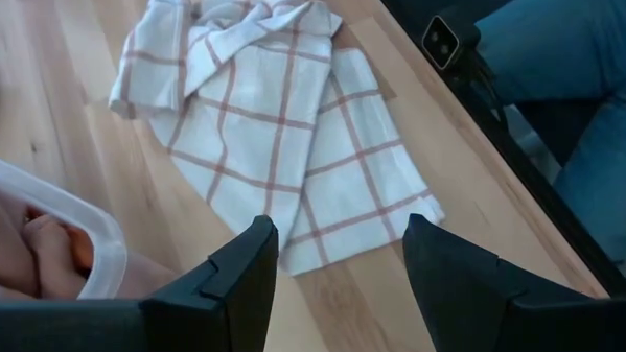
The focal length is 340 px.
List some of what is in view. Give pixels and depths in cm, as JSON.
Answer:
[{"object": "checked towel", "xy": [274, 119], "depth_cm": 35.4}]

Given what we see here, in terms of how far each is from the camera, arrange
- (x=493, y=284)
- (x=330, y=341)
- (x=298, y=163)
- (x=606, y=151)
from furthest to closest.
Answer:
(x=606, y=151), (x=298, y=163), (x=330, y=341), (x=493, y=284)

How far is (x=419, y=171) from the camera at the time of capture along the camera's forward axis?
33.4cm

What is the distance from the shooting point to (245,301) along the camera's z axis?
6.8 centimetres

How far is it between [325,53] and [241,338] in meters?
0.35

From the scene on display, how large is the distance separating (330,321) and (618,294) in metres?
0.25

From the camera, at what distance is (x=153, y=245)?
1.025 ft

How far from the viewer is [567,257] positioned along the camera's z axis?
302 mm

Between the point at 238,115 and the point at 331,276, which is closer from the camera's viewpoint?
the point at 331,276

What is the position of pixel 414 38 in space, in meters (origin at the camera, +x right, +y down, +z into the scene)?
(0.117, -0.160, 0.392)

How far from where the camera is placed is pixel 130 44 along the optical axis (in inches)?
14.25

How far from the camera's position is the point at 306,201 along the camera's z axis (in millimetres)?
325

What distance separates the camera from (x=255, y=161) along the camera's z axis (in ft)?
1.11

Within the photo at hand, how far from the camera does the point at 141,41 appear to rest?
1.198 feet

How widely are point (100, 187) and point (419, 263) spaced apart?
341 millimetres

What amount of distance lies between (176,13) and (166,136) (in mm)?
148

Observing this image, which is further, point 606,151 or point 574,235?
point 606,151

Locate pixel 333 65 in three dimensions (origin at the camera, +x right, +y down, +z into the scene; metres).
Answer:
(0.023, -0.124, 0.380)
